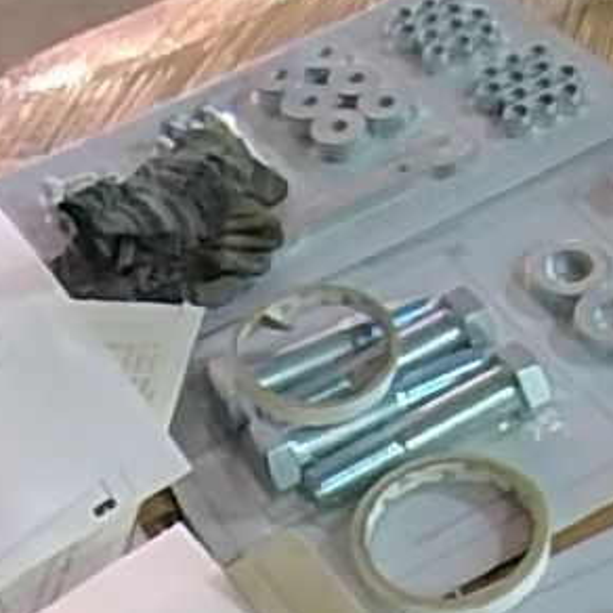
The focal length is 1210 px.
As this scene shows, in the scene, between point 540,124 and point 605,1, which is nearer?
point 540,124

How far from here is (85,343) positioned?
0.633 m

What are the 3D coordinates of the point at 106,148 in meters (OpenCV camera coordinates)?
(-0.135, -0.106, 0.825)

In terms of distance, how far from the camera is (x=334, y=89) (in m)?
0.796

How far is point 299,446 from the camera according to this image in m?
0.578

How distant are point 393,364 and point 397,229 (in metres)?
0.144

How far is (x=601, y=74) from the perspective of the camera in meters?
0.778

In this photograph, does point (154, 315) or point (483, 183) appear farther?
point (483, 183)

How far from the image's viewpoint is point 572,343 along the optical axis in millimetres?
627

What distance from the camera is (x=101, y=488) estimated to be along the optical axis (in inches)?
22.66

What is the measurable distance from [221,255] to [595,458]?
0.766 ft

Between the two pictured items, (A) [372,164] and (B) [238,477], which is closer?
(B) [238,477]

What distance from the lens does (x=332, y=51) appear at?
2.696ft

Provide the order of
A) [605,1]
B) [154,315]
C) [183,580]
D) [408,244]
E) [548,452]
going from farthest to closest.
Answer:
[605,1]
[408,244]
[154,315]
[548,452]
[183,580]

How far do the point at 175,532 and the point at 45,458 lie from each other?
104 mm

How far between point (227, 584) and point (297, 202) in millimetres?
315

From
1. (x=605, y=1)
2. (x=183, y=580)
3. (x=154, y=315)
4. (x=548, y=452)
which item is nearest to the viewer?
(x=183, y=580)

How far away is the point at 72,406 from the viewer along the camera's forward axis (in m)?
0.613

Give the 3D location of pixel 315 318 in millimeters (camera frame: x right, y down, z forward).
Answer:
(5, 6, 624)

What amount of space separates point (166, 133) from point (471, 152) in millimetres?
202

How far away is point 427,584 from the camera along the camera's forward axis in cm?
52.9

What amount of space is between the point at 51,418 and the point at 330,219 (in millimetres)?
213

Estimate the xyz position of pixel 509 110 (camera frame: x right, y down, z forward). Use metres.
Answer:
(0.127, -0.122, 0.768)
